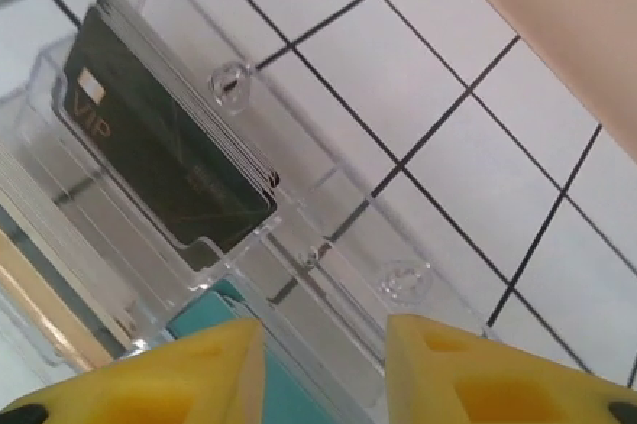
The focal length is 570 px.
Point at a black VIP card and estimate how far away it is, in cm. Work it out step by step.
Position in the image: (155, 145)
Endpoints: (73, 45), (239, 240)
Size in pixels = √((239 - 73)² + (240 - 45)²) = 256 px
Real size ≈ 8.8 cm
Depth = focal length · real size / size in pixels = 570 · 8.8 / 256 = 19.6 cm
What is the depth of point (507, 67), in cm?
44.7
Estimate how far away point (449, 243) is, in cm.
34.0
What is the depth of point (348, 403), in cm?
18.7
